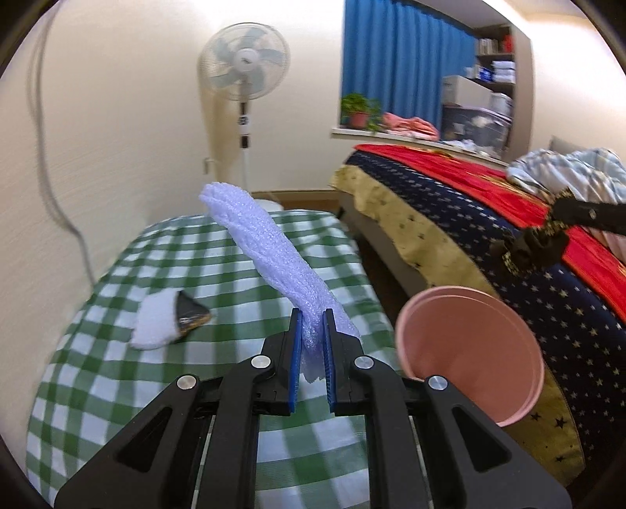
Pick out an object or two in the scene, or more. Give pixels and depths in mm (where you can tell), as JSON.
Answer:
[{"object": "white foam net sleeve", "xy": [270, 258]}, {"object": "white wad", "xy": [155, 321], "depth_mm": 242}, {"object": "dark triangular wrapper", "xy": [192, 313], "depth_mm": 276}]

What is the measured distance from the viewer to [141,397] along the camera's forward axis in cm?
16.5

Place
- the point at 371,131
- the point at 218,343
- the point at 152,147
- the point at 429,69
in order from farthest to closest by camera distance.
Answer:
the point at 429,69, the point at 371,131, the point at 152,147, the point at 218,343

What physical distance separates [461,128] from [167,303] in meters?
2.570

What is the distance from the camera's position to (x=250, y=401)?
57 millimetres

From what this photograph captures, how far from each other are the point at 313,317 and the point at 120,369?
0.806 feet

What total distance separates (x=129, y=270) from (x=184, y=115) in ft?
2.370

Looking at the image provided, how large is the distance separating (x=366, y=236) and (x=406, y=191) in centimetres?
31.8

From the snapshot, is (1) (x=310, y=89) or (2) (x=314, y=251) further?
(1) (x=310, y=89)

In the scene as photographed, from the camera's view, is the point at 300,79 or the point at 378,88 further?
the point at 378,88

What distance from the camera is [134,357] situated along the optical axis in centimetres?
20.3

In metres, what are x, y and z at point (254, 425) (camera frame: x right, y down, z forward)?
(-0.016, 0.045, 0.051)

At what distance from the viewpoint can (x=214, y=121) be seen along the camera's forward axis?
1215 millimetres

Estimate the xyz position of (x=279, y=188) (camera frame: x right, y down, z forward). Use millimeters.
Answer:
(-223, -439, 1535)

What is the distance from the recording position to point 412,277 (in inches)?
23.74

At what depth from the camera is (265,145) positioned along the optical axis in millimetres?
1367

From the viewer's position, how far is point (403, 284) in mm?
652

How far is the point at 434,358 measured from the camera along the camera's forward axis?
0.406m
